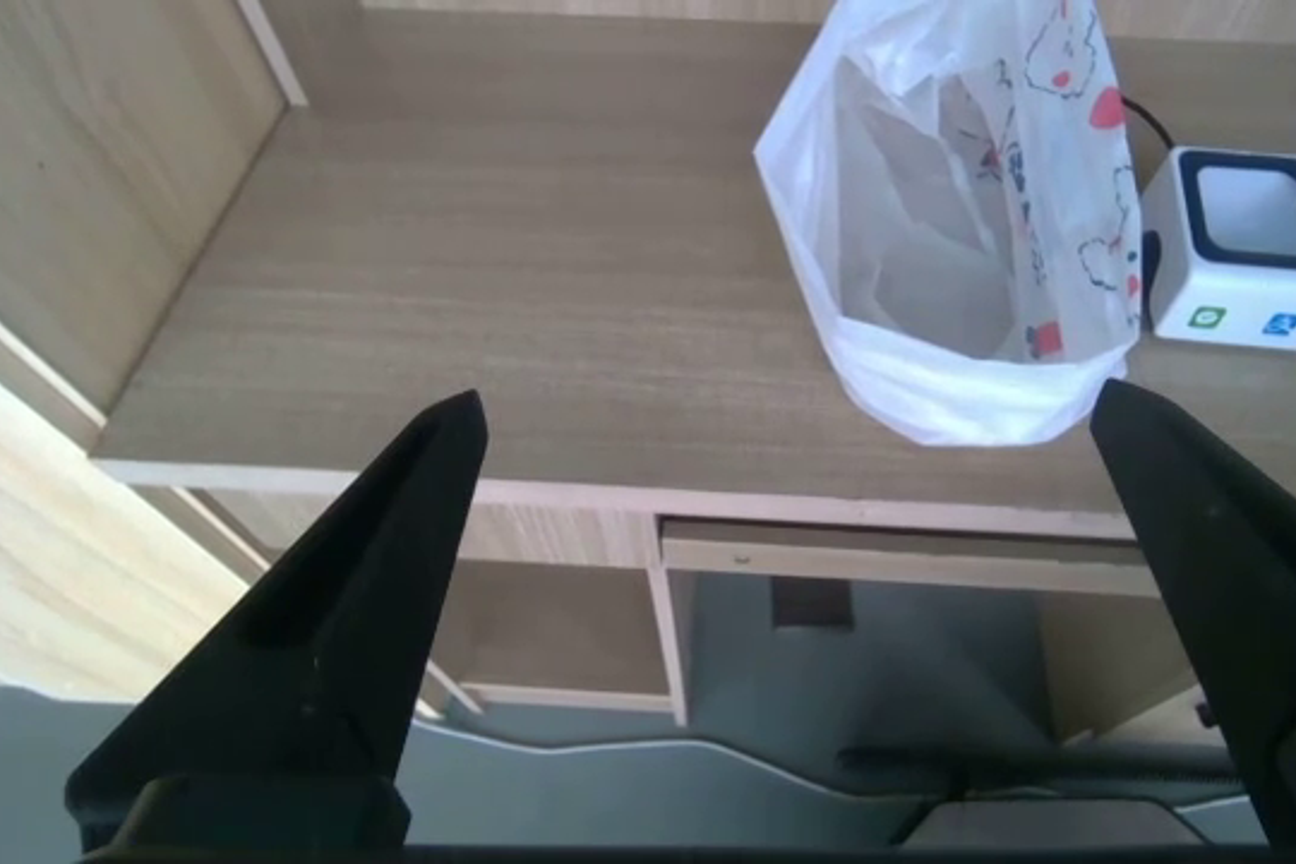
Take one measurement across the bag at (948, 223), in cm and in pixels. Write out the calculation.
Actual span ≈ 18.2 cm
Edge pixels: (778, 223), (1141, 223)
Span in the image = 1141 - 778 = 363 px
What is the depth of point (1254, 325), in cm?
47.1
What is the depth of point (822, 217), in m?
0.484
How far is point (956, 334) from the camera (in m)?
0.484
